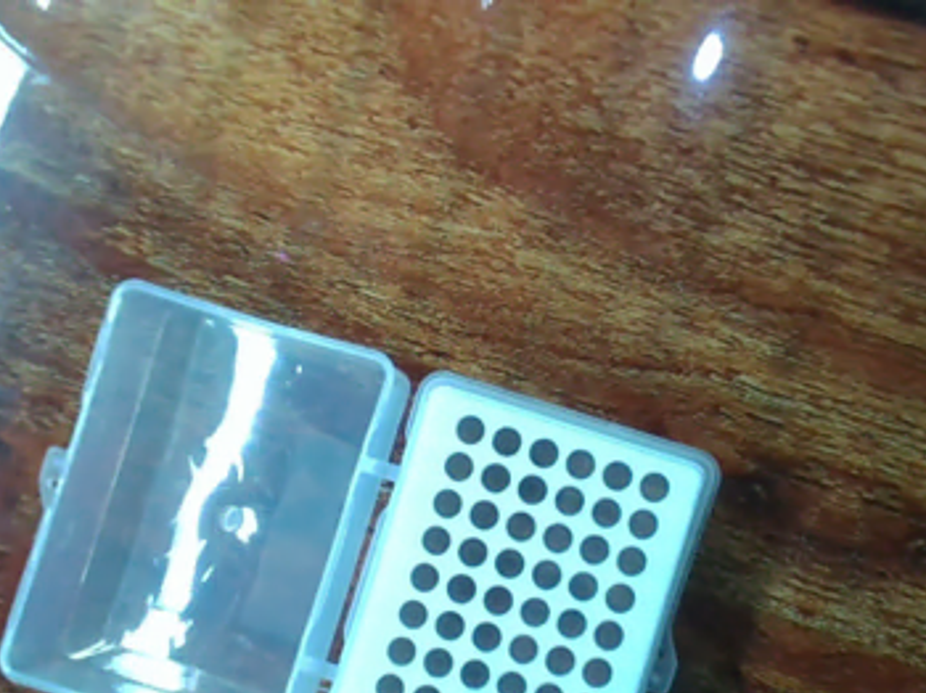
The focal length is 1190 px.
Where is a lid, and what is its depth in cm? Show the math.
Position in the image: (186, 583)
Edges: (58, 482), (352, 570)
Apparent span = sqrt((352 - 58)**2 + (570 - 482)**2) = 307 px
Real span ~ 9.3 cm
Distance from the camera = focal length * real span / apparent span = 1190 * 9.3 / 307 = 36.0 cm
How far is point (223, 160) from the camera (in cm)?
38.0
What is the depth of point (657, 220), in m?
0.379
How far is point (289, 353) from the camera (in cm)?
37.6
